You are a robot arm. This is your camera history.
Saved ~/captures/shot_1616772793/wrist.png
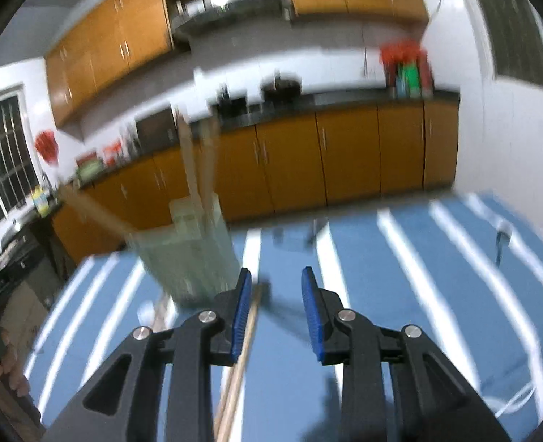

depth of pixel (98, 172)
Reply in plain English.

Pixel (98, 172) lies at roughly 1.552 m from the camera.

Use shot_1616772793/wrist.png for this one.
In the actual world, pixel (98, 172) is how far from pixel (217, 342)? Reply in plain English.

As the crow flies, pixel (98, 172) to pixel (217, 342) is 2.212 m.

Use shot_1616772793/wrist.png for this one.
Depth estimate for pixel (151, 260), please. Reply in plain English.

Along the camera's viewing axis, pixel (151, 260) is 0.267 m out.

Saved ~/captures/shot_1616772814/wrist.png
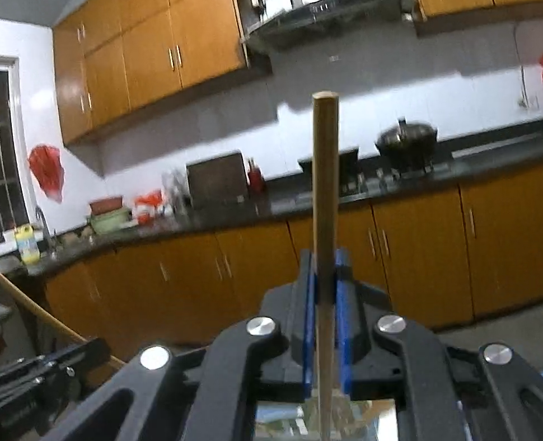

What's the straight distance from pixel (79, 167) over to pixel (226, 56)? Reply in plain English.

From pixel (79, 167) to pixel (226, 56) it is 1.580 m.

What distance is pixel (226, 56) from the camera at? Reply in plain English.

Pixel (226, 56) has a depth from the camera of 1.631 m.

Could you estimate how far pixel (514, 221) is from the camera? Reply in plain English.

The distance from the camera to pixel (514, 221) is 1.197 m.

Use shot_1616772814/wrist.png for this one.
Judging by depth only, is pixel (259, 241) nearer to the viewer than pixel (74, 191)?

yes

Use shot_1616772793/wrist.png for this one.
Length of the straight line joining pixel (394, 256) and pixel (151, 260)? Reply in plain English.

The estimated distance from pixel (151, 260) to pixel (394, 256) is 0.367 m.

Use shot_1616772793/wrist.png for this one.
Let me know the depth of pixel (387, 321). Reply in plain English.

The image puts pixel (387, 321) at a depth of 0.231 m.

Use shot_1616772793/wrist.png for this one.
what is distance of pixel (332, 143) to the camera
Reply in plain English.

Looking through the camera, pixel (332, 143) is about 1.322 m away.

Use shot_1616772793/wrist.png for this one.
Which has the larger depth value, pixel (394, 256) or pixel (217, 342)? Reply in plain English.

From the camera's viewpoint, the farther of pixel (394, 256) and pixel (217, 342) is pixel (394, 256).

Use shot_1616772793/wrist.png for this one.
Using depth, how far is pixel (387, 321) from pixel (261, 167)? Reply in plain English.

The distance of pixel (387, 321) from pixel (261, 167) is about 1.303 m.

